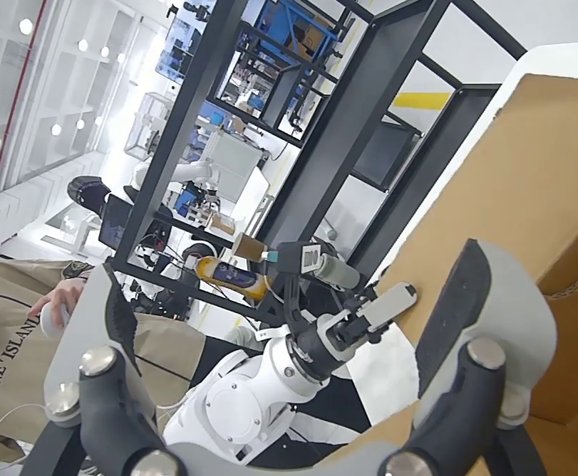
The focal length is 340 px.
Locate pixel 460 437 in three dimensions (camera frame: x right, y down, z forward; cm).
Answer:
(3.1, 3.7, 6.2)

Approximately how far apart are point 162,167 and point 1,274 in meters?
0.48

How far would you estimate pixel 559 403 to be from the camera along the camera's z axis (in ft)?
0.90

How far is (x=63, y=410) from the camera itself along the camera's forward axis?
0.08 meters

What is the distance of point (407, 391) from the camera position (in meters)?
0.47

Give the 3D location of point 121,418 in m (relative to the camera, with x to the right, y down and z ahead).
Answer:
(-0.033, 0.036, 0.068)

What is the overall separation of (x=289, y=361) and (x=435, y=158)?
86.5 cm

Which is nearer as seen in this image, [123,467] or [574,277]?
[123,467]

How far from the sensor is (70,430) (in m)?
0.08

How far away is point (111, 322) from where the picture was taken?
91 millimetres

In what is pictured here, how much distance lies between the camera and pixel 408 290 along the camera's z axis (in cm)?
29.4

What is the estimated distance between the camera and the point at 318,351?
13.71 inches

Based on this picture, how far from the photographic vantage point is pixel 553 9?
1298 mm

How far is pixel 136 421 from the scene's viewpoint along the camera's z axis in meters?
0.07

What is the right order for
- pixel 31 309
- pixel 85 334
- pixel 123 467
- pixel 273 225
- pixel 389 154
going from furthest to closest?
pixel 389 154 > pixel 273 225 > pixel 31 309 > pixel 85 334 > pixel 123 467

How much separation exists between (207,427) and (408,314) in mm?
246

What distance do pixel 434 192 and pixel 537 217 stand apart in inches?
14.23

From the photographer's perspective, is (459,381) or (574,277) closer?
(459,381)

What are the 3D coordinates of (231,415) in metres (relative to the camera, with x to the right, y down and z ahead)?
(-0.063, 0.193, 0.370)

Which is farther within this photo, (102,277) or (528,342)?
(102,277)

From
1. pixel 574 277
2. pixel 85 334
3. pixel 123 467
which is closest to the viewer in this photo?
pixel 123 467

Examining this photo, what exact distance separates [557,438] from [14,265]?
1.03 meters

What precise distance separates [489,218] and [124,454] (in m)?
0.28
